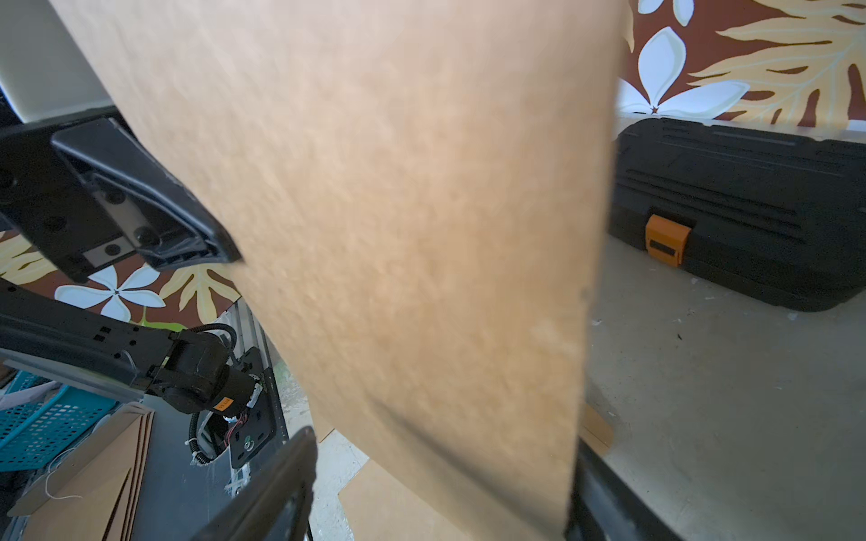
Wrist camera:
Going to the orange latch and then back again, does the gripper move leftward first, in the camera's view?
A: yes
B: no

B

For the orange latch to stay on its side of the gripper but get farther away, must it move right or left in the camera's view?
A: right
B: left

A

